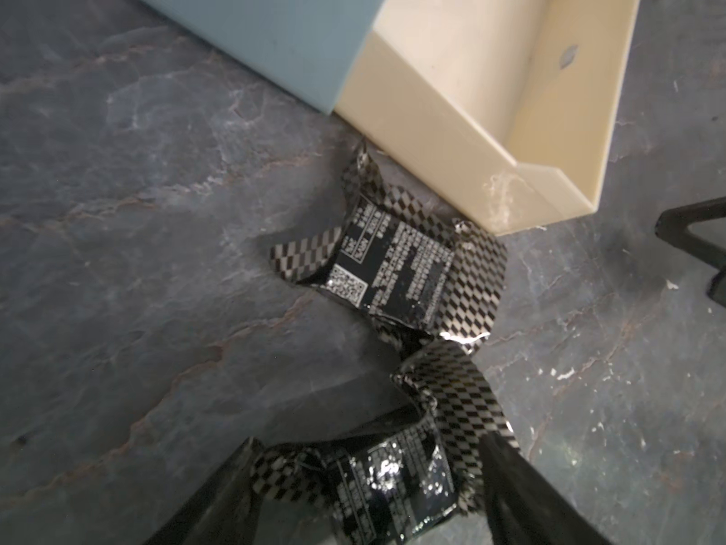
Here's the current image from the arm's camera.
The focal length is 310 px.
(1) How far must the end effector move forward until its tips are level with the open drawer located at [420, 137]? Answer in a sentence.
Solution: To be level with the open drawer located at [420, 137], the gripper must still advance 4.8 cm.
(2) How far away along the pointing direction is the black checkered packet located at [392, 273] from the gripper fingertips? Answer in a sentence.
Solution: Ignoring sideways offset, the black checkered packet located at [392, 273] is ahead of the fingertips along the gripper's pointing direction by 3.1 cm.
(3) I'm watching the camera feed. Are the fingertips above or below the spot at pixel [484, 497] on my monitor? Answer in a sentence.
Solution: In the photo, the fingertips are above the spot at pixel [484, 497].
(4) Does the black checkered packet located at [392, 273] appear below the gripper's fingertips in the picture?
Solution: No.
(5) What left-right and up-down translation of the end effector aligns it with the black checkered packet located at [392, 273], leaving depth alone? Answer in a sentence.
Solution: Getting the TCP in line with the black checkered packet located at [392, 273] takes 0.7 cm to the right and 4.2 cm up.
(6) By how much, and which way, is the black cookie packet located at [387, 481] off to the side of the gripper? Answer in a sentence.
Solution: Lining my fingers up with the black cookie packet located at [387, 481] takes a sideways move of 0.4 cm to the right.
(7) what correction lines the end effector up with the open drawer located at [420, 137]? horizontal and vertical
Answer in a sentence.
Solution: The in-plane displacement between the gripper axis and the open drawer located at [420, 137] amounts to 1.6 cm to the right and 8.1 cm up.
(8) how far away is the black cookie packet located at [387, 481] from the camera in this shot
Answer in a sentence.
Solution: The black cookie packet located at [387, 481] has a depth from the camera of 9.1 cm.
